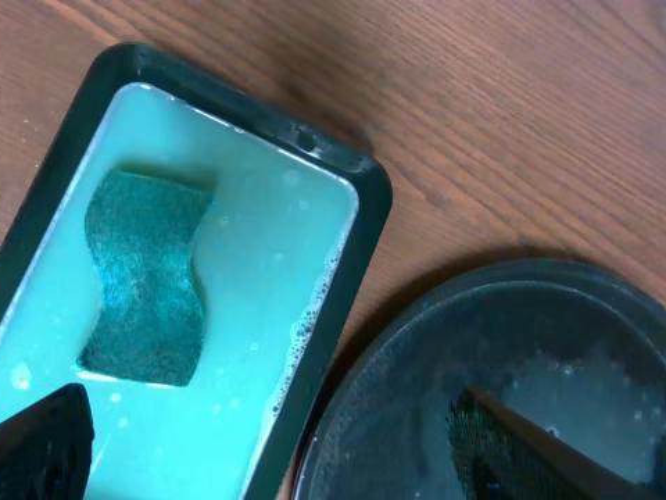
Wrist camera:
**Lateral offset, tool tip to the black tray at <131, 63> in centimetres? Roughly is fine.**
My estimate is 8 cm to the left.

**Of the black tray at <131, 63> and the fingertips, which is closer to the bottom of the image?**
The fingertips are closer to the bottom edge than the black tray at <131, 63>.

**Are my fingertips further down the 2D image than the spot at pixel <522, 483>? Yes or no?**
No.

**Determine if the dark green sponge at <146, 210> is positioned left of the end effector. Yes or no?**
Yes

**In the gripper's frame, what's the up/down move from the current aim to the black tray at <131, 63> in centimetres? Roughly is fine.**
It's 6 cm up.

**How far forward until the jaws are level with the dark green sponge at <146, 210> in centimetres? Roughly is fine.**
Roughly 17 cm.

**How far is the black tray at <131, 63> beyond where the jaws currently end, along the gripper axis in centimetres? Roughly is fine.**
21 cm or so.

